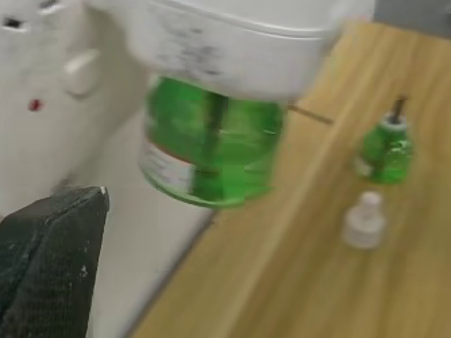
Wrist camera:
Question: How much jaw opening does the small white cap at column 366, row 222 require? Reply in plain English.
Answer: The small white cap at column 366, row 222 measures 2.7 centimetres across.

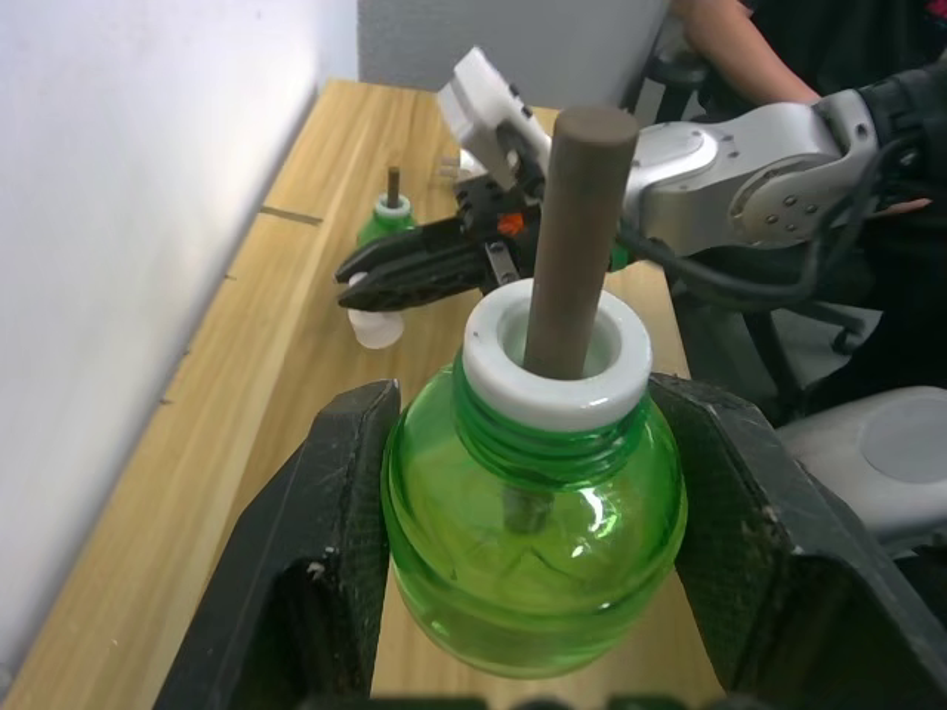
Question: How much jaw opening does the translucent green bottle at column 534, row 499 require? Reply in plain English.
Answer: The translucent green bottle at column 534, row 499 measures 3.9 centimetres across.

